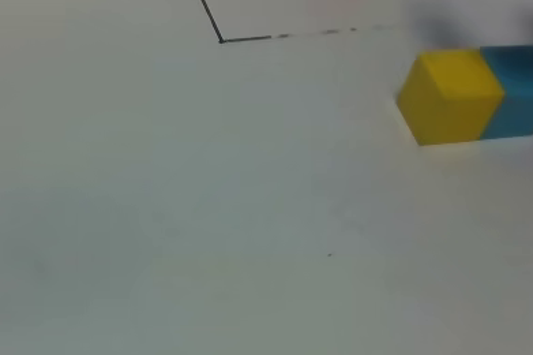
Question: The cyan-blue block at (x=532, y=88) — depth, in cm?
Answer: Around 46.7 cm.

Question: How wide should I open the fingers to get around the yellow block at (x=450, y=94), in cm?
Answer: Around 5.9 cm.

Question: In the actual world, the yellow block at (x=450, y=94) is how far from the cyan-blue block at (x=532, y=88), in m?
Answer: Around 0.049 m.

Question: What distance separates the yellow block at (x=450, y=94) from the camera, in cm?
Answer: Around 46.0 cm.

